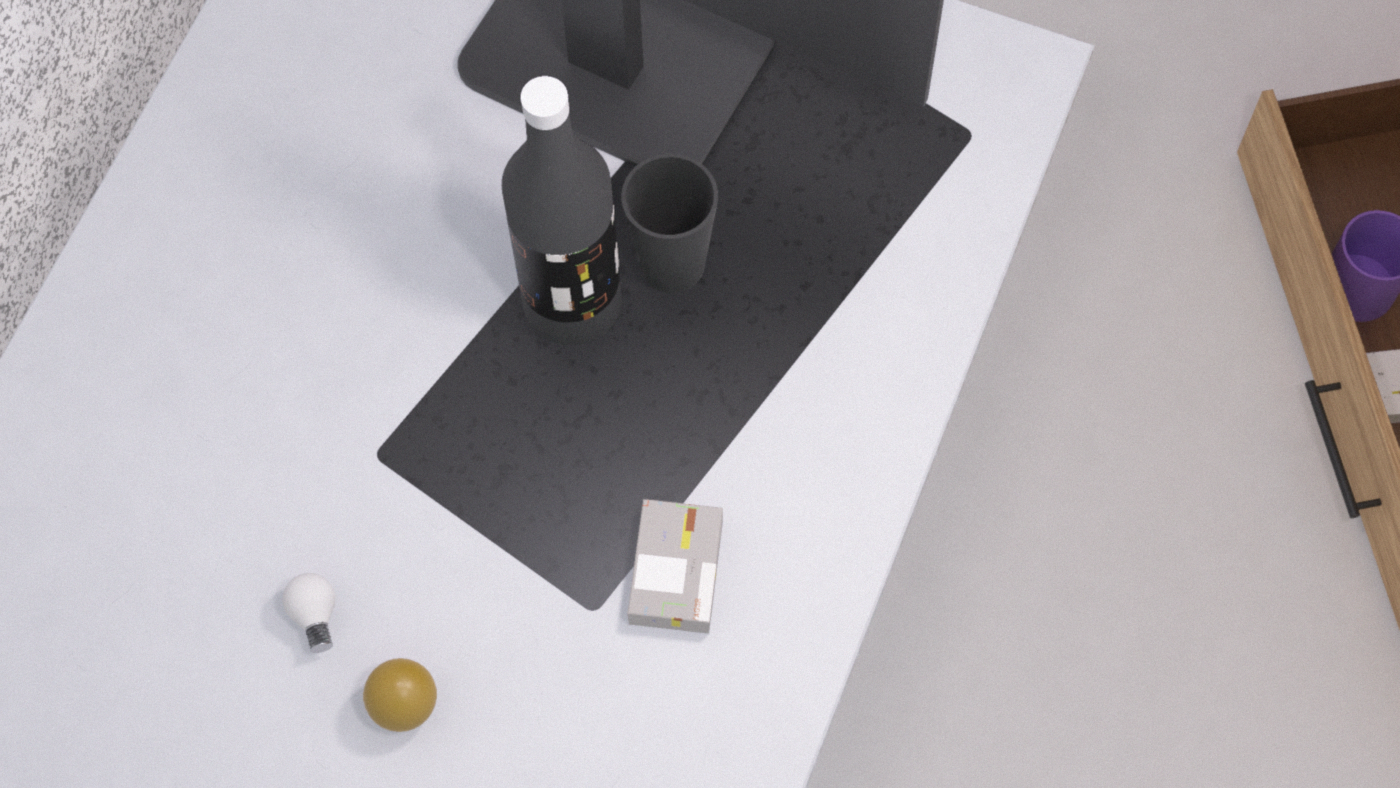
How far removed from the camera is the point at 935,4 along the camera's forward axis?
5.057ft

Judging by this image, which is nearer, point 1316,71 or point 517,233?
point 517,233

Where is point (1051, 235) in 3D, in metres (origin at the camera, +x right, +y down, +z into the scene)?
(0.391, -0.176, 2.531)

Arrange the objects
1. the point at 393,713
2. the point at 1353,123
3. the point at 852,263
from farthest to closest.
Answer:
the point at 1353,123, the point at 852,263, the point at 393,713

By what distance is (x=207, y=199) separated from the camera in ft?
5.854

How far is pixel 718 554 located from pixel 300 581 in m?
0.300

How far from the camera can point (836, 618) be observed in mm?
1643

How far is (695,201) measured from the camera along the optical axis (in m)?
1.707

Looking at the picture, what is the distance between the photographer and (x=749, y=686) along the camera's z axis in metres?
1.623

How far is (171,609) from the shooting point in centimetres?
165.0

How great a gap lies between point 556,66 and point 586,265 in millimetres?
265

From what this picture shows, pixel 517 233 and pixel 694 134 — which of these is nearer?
pixel 517 233

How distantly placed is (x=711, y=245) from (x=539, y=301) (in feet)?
0.534

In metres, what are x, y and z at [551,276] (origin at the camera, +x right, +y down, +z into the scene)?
(-0.106, -0.084, 1.625)

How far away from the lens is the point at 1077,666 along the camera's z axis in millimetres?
2332

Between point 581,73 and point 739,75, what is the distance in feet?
0.414

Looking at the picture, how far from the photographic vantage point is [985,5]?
2.652 metres

